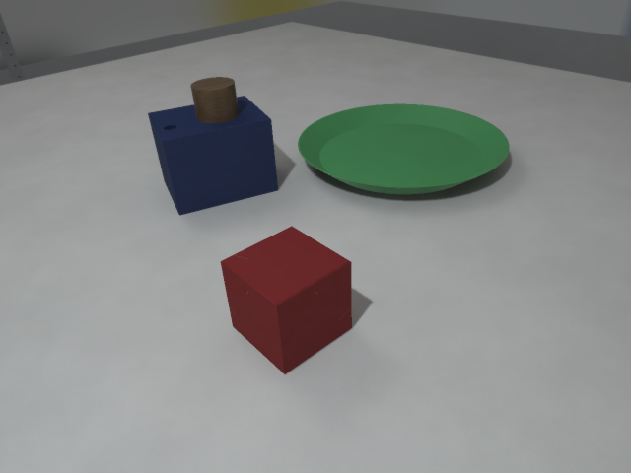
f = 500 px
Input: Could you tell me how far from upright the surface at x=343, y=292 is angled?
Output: 0°
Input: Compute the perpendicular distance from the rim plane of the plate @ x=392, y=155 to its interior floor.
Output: 1.4 centimetres
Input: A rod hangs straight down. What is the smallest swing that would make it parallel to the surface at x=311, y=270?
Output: 90°
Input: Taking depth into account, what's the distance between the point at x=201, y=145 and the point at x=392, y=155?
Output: 17.0 centimetres
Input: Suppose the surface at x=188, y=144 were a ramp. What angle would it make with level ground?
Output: 90°
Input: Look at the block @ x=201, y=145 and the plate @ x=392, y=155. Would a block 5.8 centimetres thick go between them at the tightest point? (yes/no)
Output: no
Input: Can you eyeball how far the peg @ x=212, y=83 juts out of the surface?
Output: 2.5 centimetres
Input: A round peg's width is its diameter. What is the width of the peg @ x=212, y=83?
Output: 3.2 centimetres
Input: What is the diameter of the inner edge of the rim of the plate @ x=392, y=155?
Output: 17.5 centimetres
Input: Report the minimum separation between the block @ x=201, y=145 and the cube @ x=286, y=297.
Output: 12.2 centimetres
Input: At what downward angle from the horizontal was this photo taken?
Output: 34°
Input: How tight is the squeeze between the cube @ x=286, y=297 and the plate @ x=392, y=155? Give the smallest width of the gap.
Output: 10.7 centimetres
